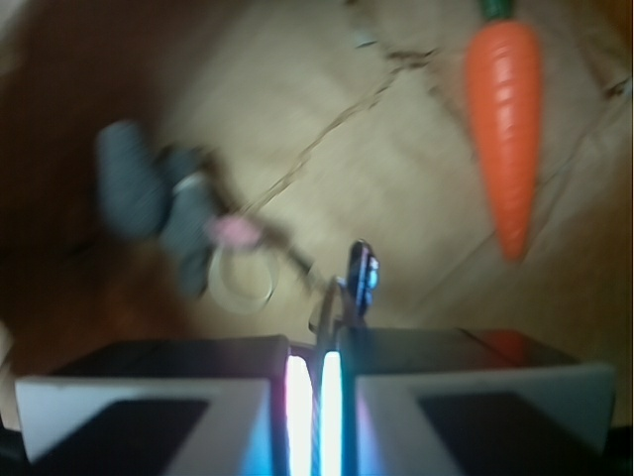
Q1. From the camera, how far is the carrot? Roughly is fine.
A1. It's roughly 0.13 metres from the lens.

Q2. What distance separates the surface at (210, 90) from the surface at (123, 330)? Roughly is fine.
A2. Looks like 0.14 metres.

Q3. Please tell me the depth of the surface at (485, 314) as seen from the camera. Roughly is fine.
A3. I'd estimate 0.15 metres.

